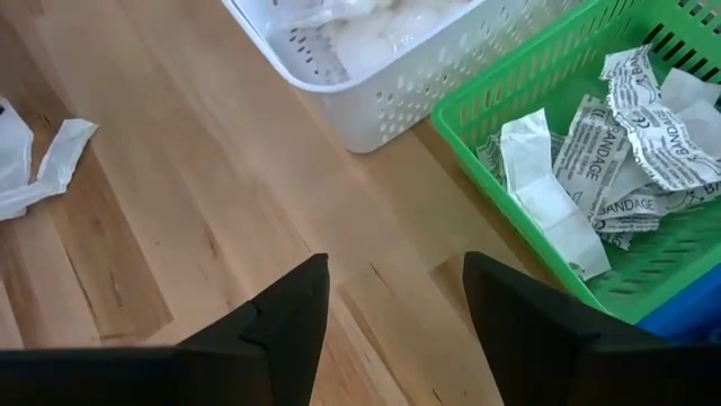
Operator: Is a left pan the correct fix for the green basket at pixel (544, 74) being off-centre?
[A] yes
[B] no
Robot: [B] no
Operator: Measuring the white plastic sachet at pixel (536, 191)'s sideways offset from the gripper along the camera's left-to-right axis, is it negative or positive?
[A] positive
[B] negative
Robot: [A] positive
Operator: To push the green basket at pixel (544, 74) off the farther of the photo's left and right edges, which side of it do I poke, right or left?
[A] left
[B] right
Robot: [B] right
